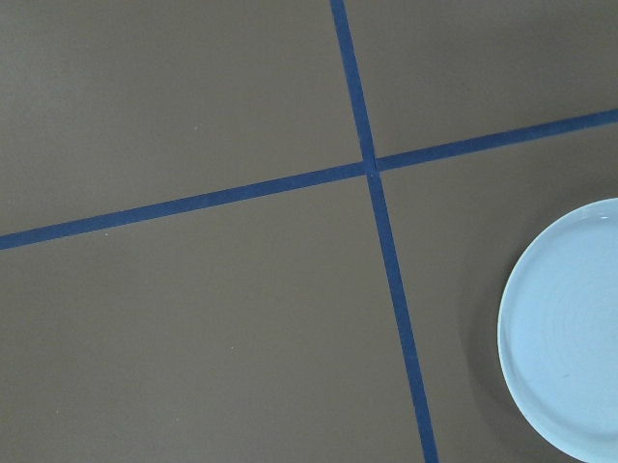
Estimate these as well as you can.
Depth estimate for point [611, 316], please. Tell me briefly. Roughly 32.8 centimeters from the viewpoint.
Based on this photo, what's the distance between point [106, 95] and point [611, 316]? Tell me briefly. About 40.3 centimeters, straight-line.
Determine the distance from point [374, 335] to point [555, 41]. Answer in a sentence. I get 25.5 centimeters.
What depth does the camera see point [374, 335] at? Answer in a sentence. I'd say 33.3 centimeters.
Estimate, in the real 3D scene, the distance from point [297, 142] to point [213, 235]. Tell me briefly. About 9.3 centimeters.
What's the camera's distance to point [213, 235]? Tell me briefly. Maybe 33.5 centimeters.
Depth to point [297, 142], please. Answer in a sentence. The depth is 33.6 centimeters.
